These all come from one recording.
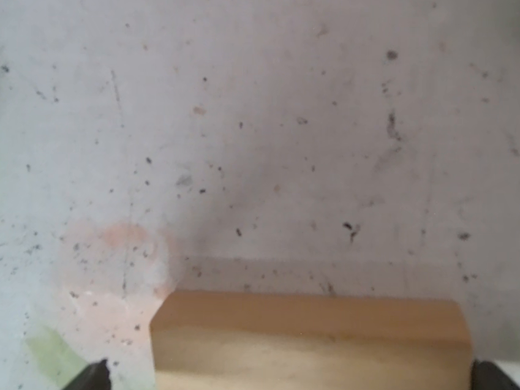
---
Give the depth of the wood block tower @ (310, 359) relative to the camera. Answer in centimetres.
9.9 cm
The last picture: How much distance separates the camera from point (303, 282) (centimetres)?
11.0 cm
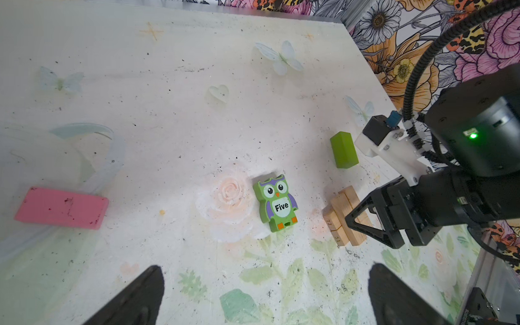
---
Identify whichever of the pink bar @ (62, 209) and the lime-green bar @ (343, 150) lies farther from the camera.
the lime-green bar
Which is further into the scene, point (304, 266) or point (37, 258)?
point (304, 266)
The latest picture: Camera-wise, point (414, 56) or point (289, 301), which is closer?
point (289, 301)
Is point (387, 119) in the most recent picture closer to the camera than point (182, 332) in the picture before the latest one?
no
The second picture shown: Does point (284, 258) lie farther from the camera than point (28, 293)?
yes
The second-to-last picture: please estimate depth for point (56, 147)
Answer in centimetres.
11.3 cm
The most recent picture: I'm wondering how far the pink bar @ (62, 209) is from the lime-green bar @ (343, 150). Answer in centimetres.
39.6 cm
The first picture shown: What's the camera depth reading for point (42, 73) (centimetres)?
10.7 cm
